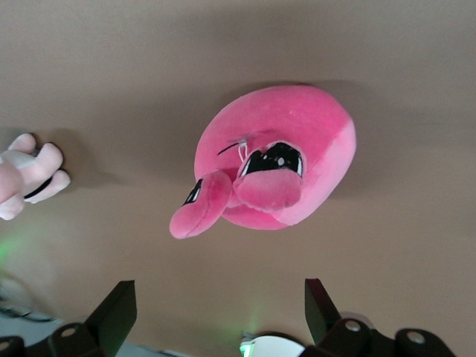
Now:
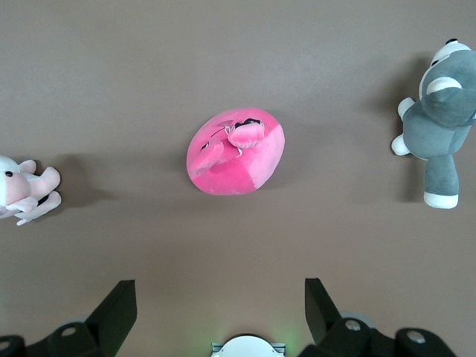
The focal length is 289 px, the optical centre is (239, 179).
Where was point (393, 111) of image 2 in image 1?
out of view
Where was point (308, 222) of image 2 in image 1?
[377, 247]
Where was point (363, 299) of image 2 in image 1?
hidden
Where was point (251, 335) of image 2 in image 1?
[287, 336]
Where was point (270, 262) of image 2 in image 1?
hidden
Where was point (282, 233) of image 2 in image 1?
[336, 252]
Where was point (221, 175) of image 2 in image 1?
[234, 217]
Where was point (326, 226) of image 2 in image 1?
[405, 255]
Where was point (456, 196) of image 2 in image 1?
out of view
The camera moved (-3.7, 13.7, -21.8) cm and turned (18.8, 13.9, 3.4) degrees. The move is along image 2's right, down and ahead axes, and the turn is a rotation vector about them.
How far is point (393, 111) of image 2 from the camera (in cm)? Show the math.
In image 1: out of view, so can't triangulate
Depth by eye ~ 56.6 cm
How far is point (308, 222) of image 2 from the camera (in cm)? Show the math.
In image 1: (377, 247)
Lens distortion: small
Without the rotation = (377, 247) rotated by (-18.8, -13.9, -3.4) degrees = (317, 341)
Disparity in y = 341 - 222 = 119 px
Pixels from centre = 341 - 179 = 162 px
Depth = (focal length * move down - pixels from centre * move ahead) / disparity = (289 * 13.7 - 162 * (-21.8)) / 119 = (3959.3 - (-3531.6)) / 119 = 7490.9 / 119 = 62.9 cm
